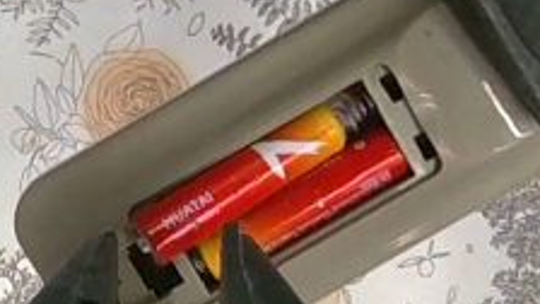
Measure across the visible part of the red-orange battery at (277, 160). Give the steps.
Real size ≈ 4.9 cm
Edge pixels: (145, 240), (370, 105)
Size in the image = √((370 − 145)² + (240 − 105)²) = 262 px
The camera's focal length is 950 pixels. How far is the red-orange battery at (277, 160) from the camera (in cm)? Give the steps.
Depth = focal length × real size / size in the image = 950 × 4.9 / 262 = 17.8 cm
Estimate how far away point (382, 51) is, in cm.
17.4
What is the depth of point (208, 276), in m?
0.178
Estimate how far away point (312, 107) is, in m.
0.176
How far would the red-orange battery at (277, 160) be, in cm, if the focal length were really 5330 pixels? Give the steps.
Depth = focal length × real size / size in the image = 5330 × 4.9 / 262 = 99.7 cm
